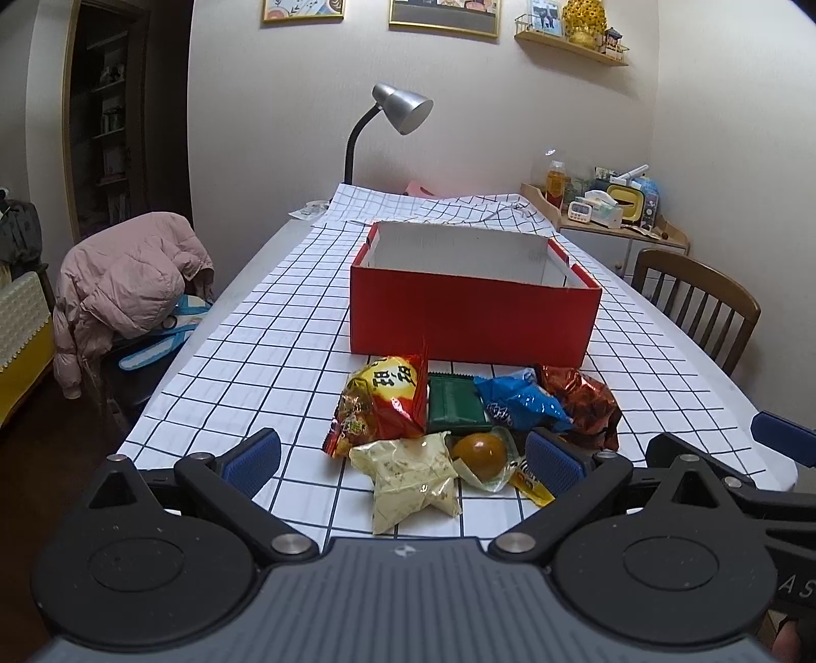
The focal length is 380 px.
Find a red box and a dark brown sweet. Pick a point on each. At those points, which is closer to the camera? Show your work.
Red box: pixel (463, 293), depth ≈ 38.7 cm
Dark brown sweet: pixel (483, 452), depth ≈ 28.1 cm
Comparison: 28.1 < 38.7
Closer to the camera: dark brown sweet
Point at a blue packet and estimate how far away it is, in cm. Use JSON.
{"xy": [516, 404], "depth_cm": 28.1}
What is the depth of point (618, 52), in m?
0.941
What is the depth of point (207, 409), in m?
0.336
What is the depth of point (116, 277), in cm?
82.5
